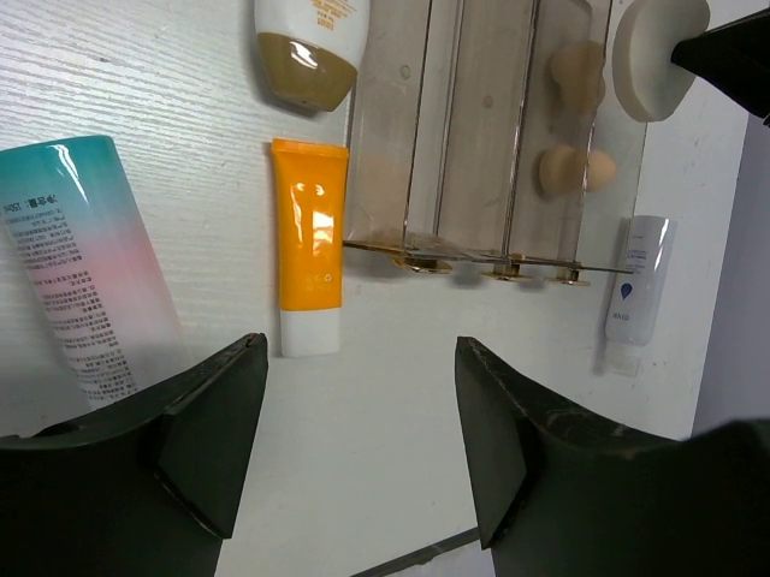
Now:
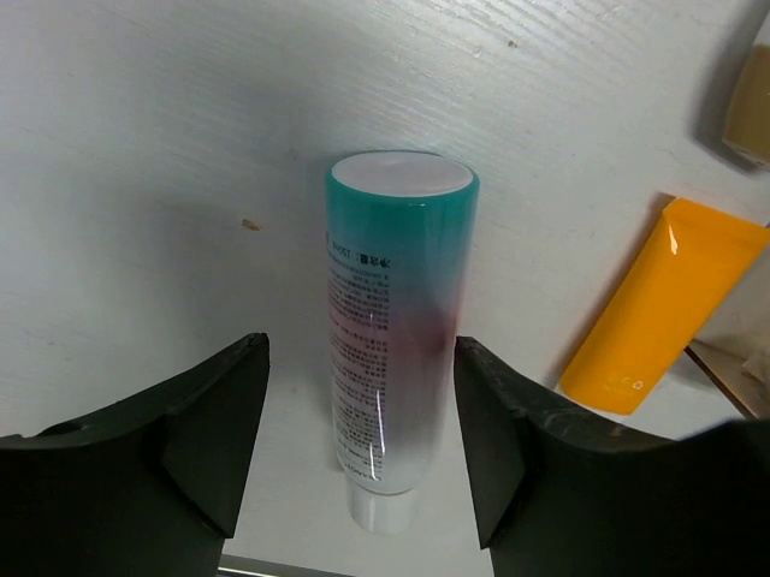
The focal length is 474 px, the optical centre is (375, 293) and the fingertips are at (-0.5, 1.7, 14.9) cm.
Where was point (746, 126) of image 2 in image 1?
[277, 77]
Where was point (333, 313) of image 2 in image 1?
[33, 275]
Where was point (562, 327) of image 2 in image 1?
[259, 261]
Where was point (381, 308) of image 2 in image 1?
[67, 240]
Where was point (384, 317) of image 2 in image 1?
[74, 248]
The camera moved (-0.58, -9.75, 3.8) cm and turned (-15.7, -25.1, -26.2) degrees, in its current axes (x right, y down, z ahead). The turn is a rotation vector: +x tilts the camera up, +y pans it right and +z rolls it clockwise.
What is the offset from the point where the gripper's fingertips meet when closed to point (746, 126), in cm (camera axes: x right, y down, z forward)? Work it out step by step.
In image 1: (277, 77)
Lens distortion: small
Corrected for the turn = (277, 77) rotated by (15.7, 25.1, 26.2) degrees = (655, -100)
Shift in y = -100 - 126 = -226 px
Pixels from centre = -100 - 293 = -393 px
Depth = (focal length * move down - pixels from centre * move ahead) / shift = (474 * (-9.75) - (-393) * 3.8) / (-226) = (-4621.5 - (-1493.4)) / (-226) = -3128.1 / (-226) = 13.8 cm
Right of the camera = (x - centre x) * depth / focal length = (746 - 375) * 13.8 / 474 = 10.8 cm
Down from the camera = (y - centre y) * depth / focal length = (126 - 293) * 13.8 / 474 = -4.9 cm
Offset = (right, down, depth) - fingertips = (10.8, -4.9, 13.8) - (-0.5, 1.7, 14.9) = (11.3, -6.6, -1.1) cm
If I closed now, would that point be between the fingertips? no
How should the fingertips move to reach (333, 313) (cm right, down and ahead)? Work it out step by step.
In image 1: (33, 275)
Lens distortion: small
Corrected for the turn = (33, 275) rotated by (15.7, 25.1, 26.2) degrees = (330, 64)
Shift in y = 64 - 313 = -249 px
Pixels from centre = 64 - 293 = -229 px
Depth = (focal length * move down - pixels from centre * move ahead) / shift = (474 * (-9.75) - (-229) * 3.8) / (-249) = (-4621.5 - (-870.2)) / (-249) = -3751.3 / (-249) = 15.1 cm
Right of the camera = (x - centre x) * depth / focal length = (333 - 375) * 15.1 / 474 = -1.3 cm
Down from the camera = (y - centre y) * depth / focal length = (313 - 293) * 15.1 / 474 = 0.6 cm
Offset = (right, down, depth) - fingertips = (-1.3, 0.6, 15.1) - (-0.5, 1.7, 14.9) = (-0.8, -1.1, 0.2) cm
If I closed now, would that point be between the fingertips? maybe
